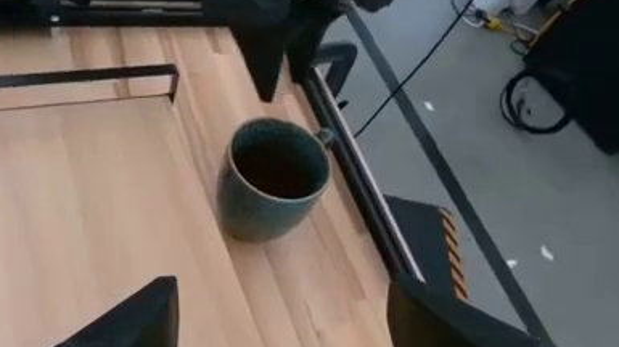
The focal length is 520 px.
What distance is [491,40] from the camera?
2.710m

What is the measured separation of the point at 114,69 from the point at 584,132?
2.476 metres

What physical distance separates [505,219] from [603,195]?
55.3cm

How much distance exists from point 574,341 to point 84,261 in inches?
70.72

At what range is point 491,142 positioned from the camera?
222.5 centimetres

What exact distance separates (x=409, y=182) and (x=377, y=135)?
0.222m

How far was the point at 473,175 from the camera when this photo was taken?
2066 millimetres

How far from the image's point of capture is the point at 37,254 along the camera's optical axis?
0.318 meters

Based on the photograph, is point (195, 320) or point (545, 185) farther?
point (545, 185)

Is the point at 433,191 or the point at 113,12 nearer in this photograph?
the point at 113,12

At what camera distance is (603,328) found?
1824 mm

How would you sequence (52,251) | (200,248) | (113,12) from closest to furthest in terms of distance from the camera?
1. (52,251)
2. (200,248)
3. (113,12)

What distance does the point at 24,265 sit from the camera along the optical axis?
1.020 ft

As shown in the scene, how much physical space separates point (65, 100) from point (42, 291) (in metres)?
0.166

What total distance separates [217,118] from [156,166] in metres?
0.258

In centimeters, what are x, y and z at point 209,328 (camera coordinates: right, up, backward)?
(-6.5, -10.2, -33.3)

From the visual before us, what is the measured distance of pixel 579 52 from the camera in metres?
2.319

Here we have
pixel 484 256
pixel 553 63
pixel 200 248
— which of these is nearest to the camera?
pixel 200 248

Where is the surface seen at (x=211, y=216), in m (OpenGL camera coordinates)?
(-0.074, -0.032, -0.386)

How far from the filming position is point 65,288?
1.025 ft

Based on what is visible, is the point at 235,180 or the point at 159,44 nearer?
the point at 235,180

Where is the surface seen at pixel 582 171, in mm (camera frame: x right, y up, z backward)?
(1114, 4, -2314)

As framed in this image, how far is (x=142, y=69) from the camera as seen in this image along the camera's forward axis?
396 mm
